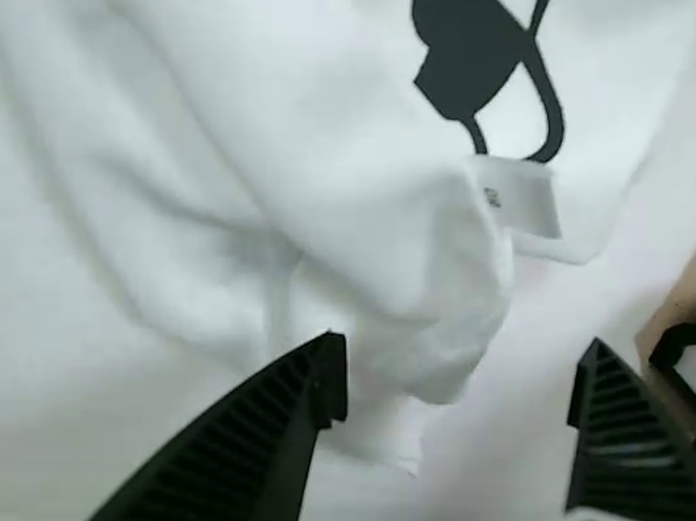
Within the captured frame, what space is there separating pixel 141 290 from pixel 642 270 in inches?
5.81

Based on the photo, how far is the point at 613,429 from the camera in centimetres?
9.3

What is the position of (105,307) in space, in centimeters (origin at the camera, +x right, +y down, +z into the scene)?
(-5.7, 1.1, 14.4)

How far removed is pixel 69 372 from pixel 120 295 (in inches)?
0.96

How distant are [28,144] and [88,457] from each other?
0.279 ft

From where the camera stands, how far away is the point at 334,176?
135 mm

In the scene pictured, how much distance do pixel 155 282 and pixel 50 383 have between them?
0.037 m

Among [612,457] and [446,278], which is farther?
[446,278]

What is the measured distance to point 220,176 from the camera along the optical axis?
135mm

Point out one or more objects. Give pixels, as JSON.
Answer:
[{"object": "white shirt", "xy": [390, 267]}]

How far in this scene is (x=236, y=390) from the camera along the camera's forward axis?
0.366 feet

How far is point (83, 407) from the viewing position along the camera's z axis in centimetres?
15.4

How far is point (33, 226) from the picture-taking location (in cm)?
13.1

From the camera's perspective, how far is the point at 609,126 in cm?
15.5

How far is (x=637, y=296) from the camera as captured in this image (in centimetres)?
19.0

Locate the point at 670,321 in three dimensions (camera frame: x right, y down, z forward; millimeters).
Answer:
(109, 21, 201)
